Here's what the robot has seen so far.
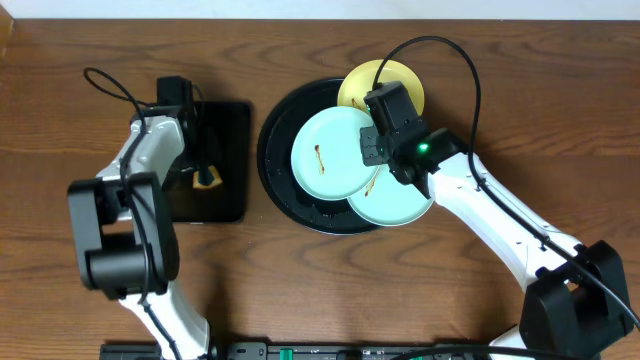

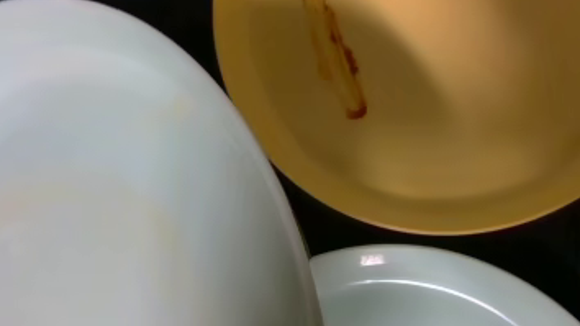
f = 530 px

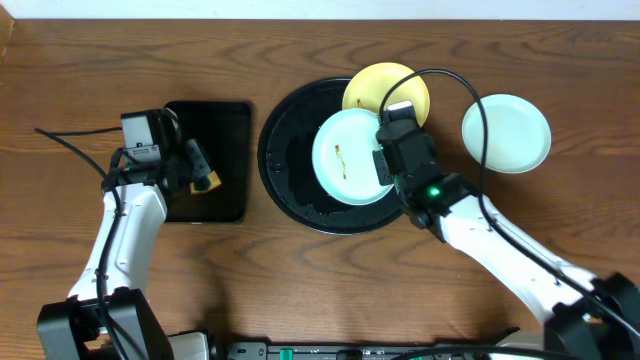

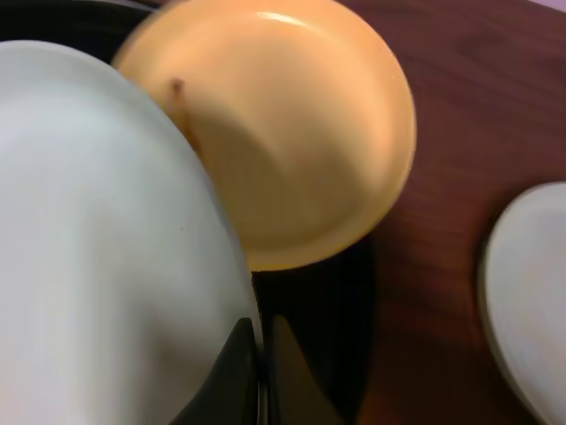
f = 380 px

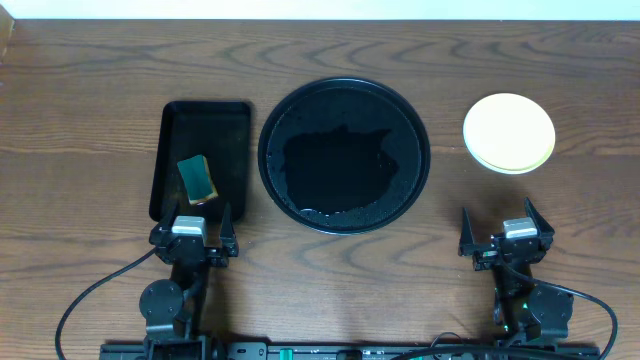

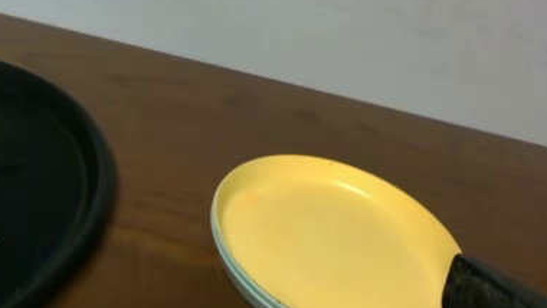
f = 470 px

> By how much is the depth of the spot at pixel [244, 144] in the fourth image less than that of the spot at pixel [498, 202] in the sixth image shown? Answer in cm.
25.5 cm
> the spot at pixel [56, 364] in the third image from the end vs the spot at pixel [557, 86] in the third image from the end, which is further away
the spot at pixel [557, 86] in the third image from the end
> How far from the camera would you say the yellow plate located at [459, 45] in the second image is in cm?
22.7 cm
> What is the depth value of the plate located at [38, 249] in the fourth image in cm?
13.1 cm
